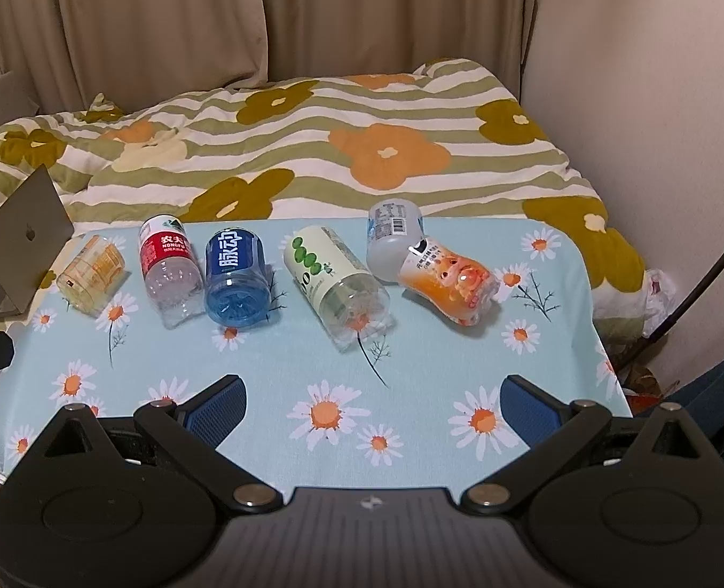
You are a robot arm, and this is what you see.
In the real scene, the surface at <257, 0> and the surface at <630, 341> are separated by 54.3 inches, point to point.
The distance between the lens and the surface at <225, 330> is 15.1 inches.
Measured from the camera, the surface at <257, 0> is 39.4 inches away.
